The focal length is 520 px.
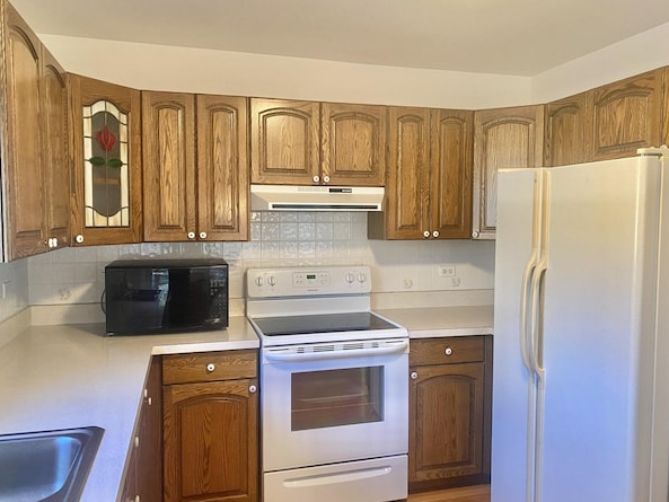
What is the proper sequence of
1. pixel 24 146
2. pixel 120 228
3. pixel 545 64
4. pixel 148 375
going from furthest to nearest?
pixel 545 64 → pixel 120 228 → pixel 148 375 → pixel 24 146

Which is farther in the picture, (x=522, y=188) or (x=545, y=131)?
(x=545, y=131)

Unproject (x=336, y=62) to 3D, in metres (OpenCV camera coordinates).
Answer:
(0.01, -1.10, 3.03)

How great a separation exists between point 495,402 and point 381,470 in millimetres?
687

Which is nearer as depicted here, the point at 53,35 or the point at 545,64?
the point at 53,35

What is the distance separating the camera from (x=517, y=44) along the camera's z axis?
2723mm

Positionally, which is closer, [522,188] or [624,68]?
[522,188]

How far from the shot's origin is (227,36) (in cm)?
262

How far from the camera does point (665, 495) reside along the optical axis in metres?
1.71

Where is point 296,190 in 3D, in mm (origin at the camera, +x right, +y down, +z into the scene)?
(-201, -318, 2696)

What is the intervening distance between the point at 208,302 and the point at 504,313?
55.3 inches

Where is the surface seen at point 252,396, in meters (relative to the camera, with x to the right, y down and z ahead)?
(-0.39, 0.69, 2.45)

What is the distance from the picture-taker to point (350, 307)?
10.0ft

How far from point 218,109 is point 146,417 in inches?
58.5

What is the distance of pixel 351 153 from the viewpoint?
9.12 ft

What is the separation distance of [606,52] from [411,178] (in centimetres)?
123

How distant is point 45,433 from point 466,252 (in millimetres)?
2612

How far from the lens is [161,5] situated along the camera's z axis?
2235mm

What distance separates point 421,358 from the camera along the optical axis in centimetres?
267

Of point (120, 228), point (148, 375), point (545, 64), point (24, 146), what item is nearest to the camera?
point (24, 146)

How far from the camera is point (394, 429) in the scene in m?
2.60

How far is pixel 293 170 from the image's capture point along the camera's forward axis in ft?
8.87

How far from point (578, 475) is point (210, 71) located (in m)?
2.57
